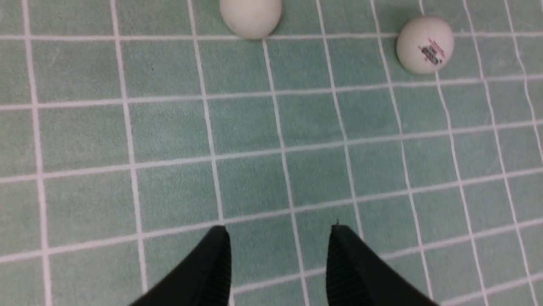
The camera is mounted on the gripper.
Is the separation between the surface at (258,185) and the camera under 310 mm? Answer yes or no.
Yes.
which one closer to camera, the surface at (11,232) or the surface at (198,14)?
surface at (11,232)
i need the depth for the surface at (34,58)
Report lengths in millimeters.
217
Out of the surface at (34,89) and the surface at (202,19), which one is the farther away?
surface at (202,19)
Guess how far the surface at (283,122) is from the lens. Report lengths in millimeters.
260
